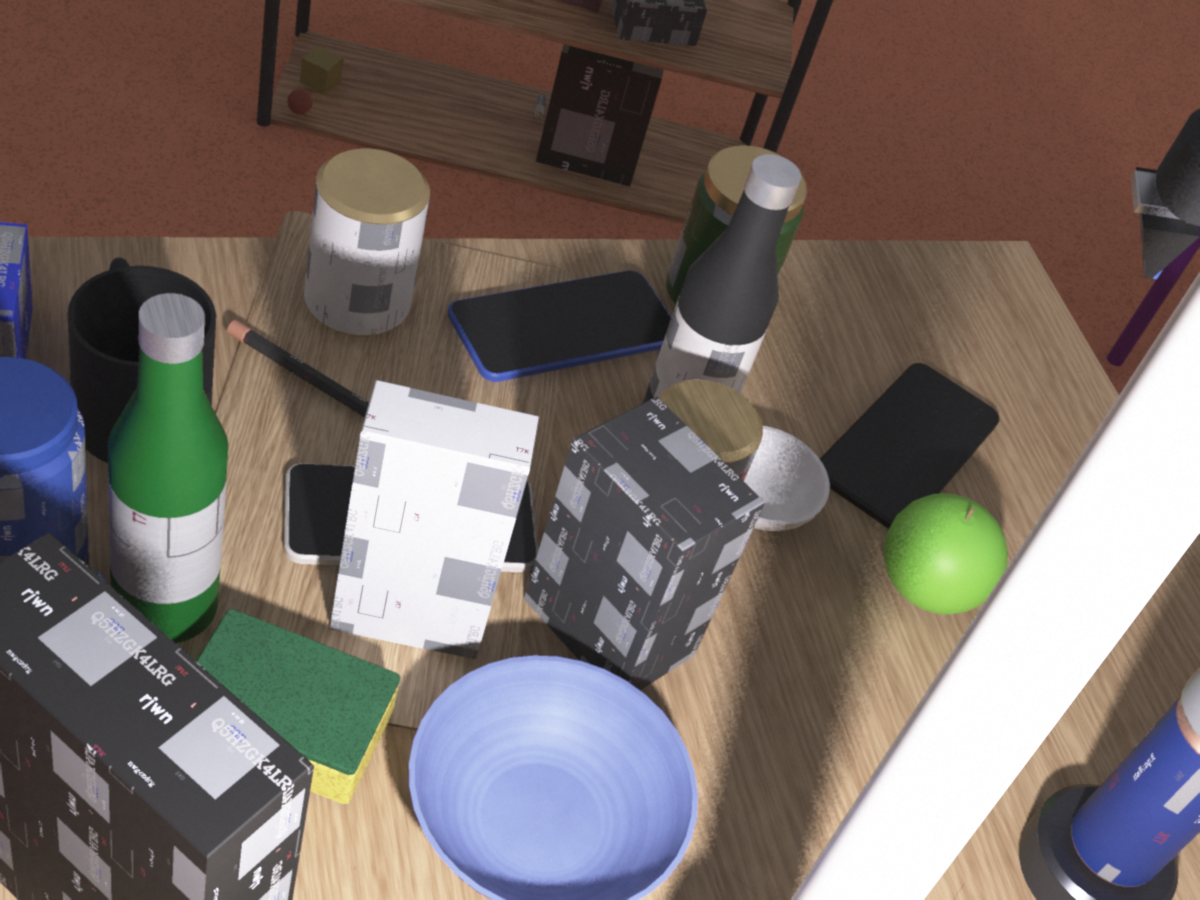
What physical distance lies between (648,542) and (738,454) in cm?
10.8

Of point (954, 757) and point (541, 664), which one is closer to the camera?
point (954, 757)

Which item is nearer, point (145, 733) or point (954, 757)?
point (954, 757)

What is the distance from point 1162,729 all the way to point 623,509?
303mm

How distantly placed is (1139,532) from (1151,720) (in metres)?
0.586

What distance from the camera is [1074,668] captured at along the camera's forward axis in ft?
1.713

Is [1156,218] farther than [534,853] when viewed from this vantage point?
No

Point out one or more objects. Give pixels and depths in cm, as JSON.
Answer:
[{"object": "bottle", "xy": [168, 477], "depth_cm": 78.8}]

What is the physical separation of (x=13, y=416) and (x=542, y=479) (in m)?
0.359

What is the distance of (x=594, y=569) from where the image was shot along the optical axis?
0.893 m

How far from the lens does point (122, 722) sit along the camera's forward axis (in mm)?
616

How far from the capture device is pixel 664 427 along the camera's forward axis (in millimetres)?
878

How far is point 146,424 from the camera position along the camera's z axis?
77.5 cm

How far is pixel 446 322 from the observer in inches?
43.81

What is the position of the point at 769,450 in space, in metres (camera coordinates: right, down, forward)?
(0.117, 0.000, 1.083)

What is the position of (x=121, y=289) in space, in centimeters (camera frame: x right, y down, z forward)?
(-29.2, -9.8, 96.3)

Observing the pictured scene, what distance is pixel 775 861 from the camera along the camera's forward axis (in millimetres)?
888

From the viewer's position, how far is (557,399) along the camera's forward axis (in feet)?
3.575
